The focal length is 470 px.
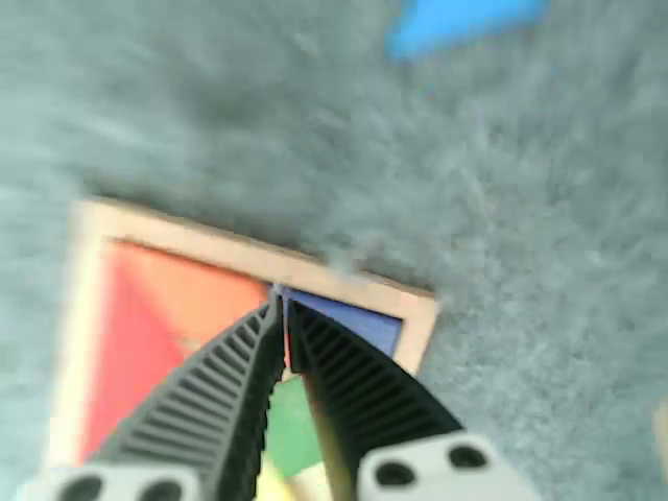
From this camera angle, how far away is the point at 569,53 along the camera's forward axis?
5.64 inches

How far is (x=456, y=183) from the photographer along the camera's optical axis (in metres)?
0.155

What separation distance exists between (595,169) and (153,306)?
0.498ft

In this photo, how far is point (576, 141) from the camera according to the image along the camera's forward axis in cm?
15.1

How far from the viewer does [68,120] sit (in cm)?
15.0

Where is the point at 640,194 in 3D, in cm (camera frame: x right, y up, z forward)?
(10.1, 1.8, 15.5)

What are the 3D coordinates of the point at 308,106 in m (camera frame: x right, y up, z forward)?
(-0.007, 0.045, 0.149)

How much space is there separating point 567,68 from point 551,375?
10.6cm

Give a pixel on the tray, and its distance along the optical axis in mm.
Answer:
(342,282), 157 mm

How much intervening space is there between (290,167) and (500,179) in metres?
0.069

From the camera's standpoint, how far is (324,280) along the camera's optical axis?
156 millimetres

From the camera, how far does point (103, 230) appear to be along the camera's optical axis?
0.152 m

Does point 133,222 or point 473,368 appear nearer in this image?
point 133,222

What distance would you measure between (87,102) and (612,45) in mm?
162

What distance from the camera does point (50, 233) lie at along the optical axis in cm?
16.1

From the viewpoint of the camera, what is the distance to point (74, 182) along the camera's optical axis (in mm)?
156

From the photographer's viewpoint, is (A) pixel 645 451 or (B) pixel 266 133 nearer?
(B) pixel 266 133

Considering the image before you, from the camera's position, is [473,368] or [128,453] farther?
[473,368]

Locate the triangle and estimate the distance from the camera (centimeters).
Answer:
(459, 21), 13.5 centimeters
